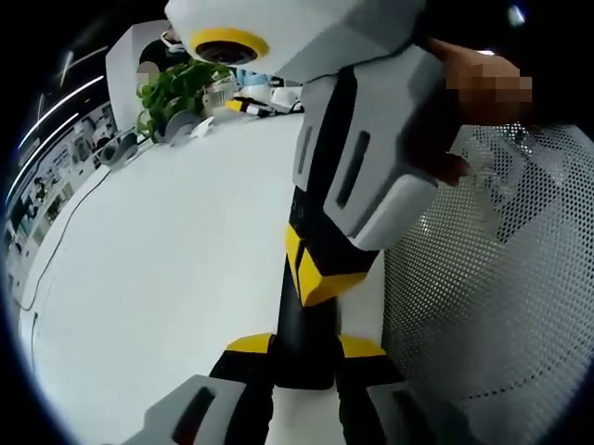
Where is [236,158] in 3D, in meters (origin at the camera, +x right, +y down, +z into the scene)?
(-0.119, -0.133, 0.295)

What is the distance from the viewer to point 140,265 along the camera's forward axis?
15.8cm

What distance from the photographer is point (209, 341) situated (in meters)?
0.119

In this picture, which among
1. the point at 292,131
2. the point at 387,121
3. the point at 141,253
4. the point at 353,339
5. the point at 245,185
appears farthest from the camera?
the point at 292,131

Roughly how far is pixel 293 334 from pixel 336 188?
91mm

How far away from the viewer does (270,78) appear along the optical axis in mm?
491

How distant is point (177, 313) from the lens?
13.0cm

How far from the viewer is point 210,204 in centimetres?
21.8

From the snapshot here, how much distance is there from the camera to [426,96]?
32mm

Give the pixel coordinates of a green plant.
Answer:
(172,93)

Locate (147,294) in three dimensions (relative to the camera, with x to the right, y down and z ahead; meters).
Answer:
(-0.156, 0.055, 0.138)

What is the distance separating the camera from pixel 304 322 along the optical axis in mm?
114

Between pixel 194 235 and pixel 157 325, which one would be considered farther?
pixel 194 235

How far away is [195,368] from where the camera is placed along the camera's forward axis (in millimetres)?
103

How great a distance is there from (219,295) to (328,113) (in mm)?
148

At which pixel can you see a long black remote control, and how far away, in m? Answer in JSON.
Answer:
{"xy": [303, 313], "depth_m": 0.117}

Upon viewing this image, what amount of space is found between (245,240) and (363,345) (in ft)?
0.458

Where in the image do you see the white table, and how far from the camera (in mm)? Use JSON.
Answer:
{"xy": [167, 260], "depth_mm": 165}

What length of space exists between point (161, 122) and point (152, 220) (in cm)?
41.6

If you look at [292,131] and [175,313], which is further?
[292,131]
